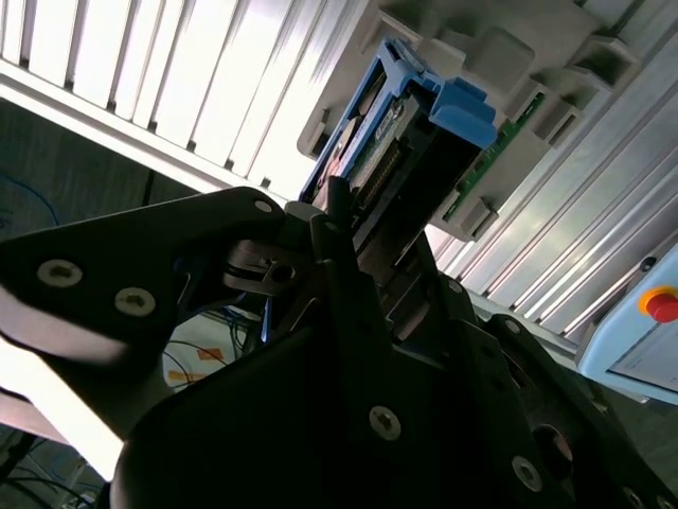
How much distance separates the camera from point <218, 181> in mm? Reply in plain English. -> The image puts point <218, 181> at a depth of 425 millimeters.
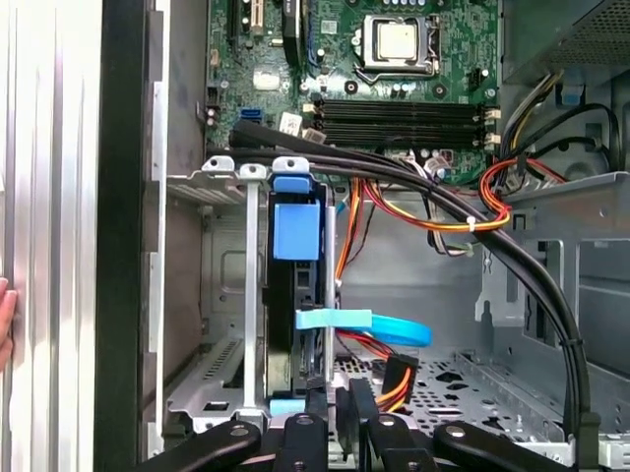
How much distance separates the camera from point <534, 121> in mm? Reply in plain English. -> The image puts point <534, 121> at a depth of 333 millimeters.
